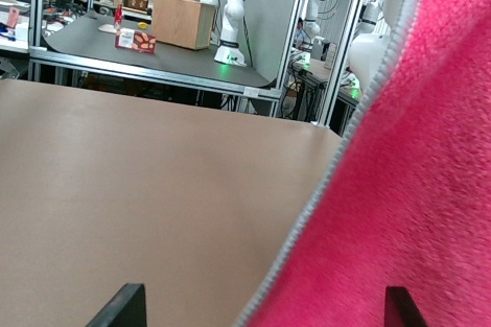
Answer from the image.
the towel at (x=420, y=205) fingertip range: 122 millimetres.
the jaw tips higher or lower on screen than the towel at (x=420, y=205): Lower.
